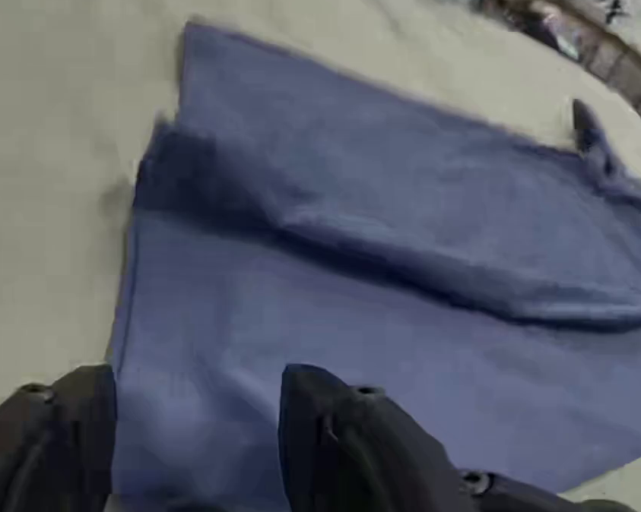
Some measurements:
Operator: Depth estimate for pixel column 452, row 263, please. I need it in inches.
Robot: 9.1
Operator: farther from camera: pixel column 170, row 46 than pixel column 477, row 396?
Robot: Yes
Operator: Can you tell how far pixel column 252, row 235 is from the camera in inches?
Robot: 7.7
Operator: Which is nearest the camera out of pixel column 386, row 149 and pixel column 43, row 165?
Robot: pixel column 43, row 165
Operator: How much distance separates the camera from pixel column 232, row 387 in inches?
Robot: 5.7
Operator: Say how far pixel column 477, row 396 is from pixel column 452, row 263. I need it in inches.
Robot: 2.8
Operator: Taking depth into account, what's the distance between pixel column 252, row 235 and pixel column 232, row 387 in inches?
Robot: 2.9
